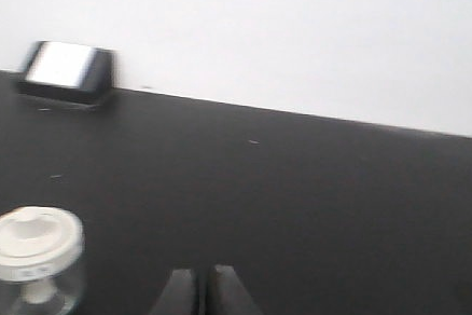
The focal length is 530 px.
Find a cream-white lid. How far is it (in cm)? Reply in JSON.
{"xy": [30, 243], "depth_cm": 43.3}
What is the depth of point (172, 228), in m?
0.59
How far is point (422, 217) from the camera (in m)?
0.62
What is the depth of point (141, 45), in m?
0.90
